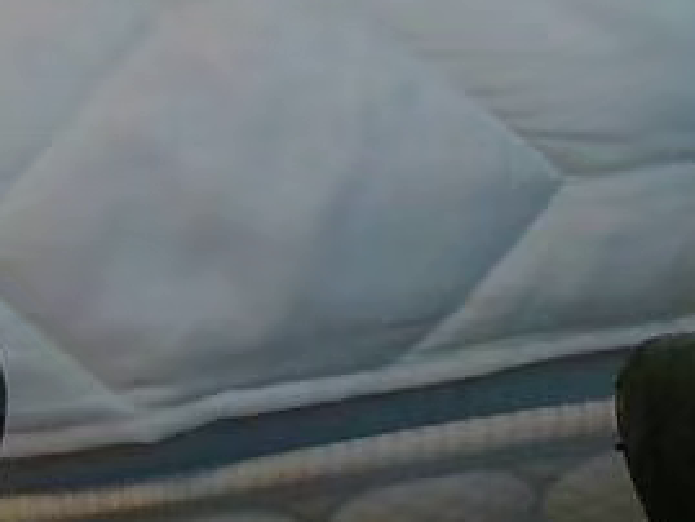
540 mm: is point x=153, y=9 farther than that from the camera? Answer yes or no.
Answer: No
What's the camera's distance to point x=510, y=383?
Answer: It's 294 mm away.
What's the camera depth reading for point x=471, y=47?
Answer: I'd estimate 283 mm.
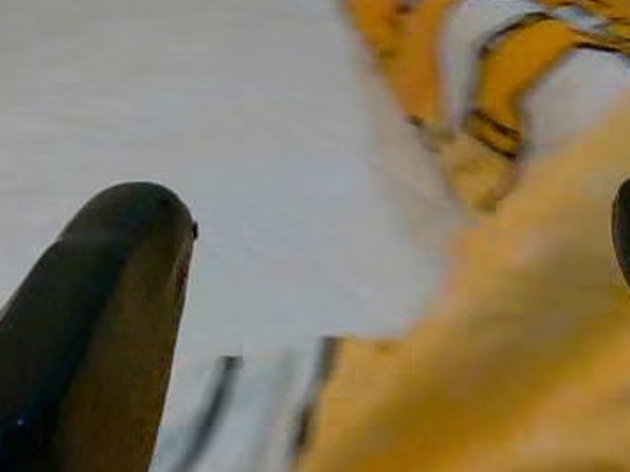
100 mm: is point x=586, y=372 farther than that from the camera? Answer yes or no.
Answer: Yes
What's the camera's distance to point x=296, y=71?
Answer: It's 630 mm away.
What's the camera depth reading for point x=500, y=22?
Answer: I'd estimate 398 mm.
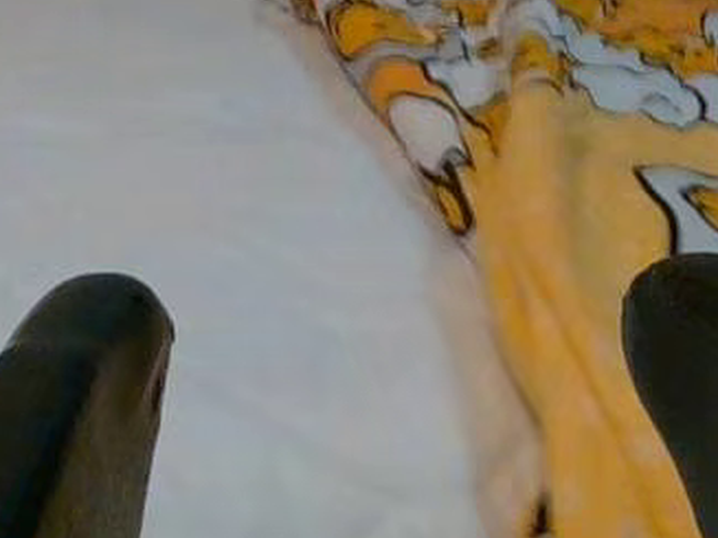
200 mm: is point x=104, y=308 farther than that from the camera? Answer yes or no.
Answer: No
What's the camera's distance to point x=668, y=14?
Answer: It's 948 mm away.
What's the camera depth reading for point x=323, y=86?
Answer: I'd estimate 707 mm.
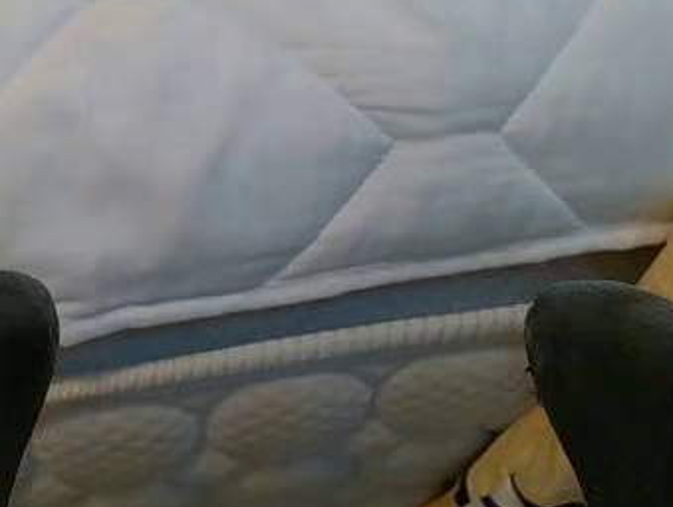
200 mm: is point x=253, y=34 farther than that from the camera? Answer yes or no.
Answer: Yes
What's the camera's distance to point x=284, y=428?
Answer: It's 328 mm away.
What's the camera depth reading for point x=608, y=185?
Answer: I'd estimate 286 mm.
